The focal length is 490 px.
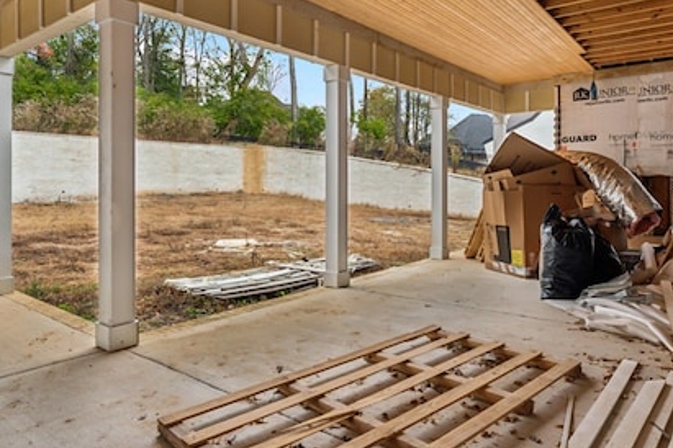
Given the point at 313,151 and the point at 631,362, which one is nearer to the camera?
the point at 631,362

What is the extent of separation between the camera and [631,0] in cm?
490

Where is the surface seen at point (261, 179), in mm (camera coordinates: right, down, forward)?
(-1895, -1155, 12157)

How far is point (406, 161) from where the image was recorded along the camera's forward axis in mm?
15408

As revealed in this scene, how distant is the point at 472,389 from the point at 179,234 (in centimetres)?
765

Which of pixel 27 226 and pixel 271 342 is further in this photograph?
pixel 27 226

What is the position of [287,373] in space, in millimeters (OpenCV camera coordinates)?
(-291, 872, 2931)

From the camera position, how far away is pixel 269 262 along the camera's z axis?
23.1 ft

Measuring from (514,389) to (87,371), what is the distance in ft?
8.28

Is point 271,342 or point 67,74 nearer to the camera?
point 271,342

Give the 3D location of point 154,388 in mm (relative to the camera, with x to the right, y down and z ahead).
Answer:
(-1022, 916, 2791)

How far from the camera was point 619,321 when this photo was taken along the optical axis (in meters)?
3.86

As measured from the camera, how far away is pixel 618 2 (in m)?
4.96

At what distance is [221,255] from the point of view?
7.63 metres

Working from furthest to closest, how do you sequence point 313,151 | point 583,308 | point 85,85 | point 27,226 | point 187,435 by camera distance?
point 313,151 → point 85,85 → point 27,226 → point 583,308 → point 187,435

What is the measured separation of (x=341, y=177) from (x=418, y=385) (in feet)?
9.98

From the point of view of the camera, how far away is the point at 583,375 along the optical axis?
2.99 metres

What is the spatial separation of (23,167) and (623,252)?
950 cm

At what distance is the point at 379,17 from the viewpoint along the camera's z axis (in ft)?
17.3

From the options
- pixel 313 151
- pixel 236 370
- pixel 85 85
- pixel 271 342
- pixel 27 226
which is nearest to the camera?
pixel 236 370

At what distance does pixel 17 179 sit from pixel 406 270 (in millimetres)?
6922

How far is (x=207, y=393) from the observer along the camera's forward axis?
107 inches

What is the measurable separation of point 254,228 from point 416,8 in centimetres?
625
